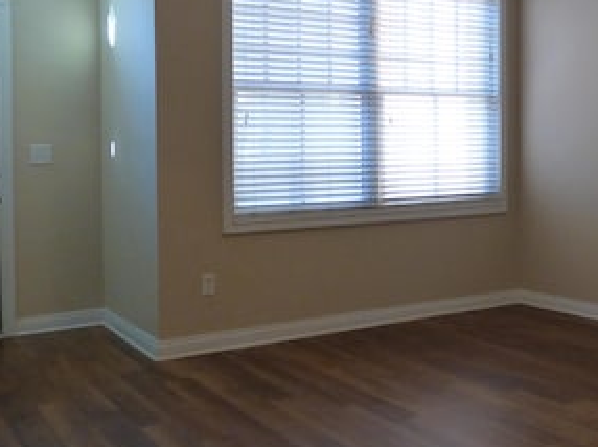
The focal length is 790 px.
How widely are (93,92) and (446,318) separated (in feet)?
9.44

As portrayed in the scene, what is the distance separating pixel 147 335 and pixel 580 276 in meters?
2.90

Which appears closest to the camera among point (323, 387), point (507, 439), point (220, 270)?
point (507, 439)

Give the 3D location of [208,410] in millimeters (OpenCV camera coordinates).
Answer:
(-401, 858, 3842)

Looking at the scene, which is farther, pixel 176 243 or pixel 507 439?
pixel 176 243

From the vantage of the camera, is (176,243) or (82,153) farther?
(82,153)

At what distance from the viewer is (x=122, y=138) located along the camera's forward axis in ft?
17.0

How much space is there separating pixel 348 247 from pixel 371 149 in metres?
0.68

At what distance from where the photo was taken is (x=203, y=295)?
4.81 metres

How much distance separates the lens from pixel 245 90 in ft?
15.9

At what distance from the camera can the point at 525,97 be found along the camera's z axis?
5733mm

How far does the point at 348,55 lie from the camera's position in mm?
5132

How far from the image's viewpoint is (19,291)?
5499mm

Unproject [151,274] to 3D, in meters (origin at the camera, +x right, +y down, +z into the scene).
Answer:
(-0.83, 0.28, 4.78)

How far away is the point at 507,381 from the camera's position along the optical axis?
4.03 meters

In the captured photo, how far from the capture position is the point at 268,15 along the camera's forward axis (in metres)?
4.87

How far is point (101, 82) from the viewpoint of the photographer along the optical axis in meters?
5.58

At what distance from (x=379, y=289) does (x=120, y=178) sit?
1828 mm

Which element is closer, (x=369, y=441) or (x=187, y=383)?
(x=369, y=441)

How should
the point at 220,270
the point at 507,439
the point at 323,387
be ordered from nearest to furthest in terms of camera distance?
the point at 507,439 → the point at 323,387 → the point at 220,270

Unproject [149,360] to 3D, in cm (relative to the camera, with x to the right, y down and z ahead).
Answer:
(-82, 76, 472)

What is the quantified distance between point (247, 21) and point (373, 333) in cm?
212

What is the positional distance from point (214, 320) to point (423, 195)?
169 cm
